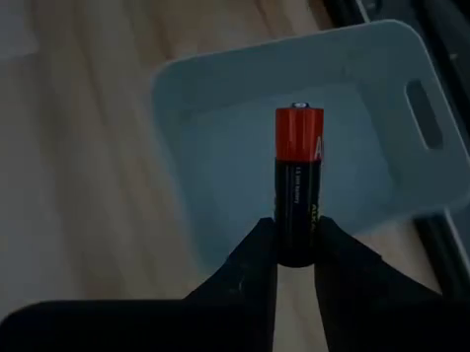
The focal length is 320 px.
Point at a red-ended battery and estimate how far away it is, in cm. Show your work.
Location: (298, 118)
Opposite edges: (297, 266), (299, 103)
Apparent size = √((299 − 297)² + (266 − 103)²) = 163 px
Actual size ≈ 4.8 cm
Depth = focal length × actual size ÷ apparent size = 320 × 4.8 ÷ 163 = 9.4 cm
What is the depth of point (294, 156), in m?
0.089
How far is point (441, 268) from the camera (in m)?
0.280
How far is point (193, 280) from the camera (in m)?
0.244
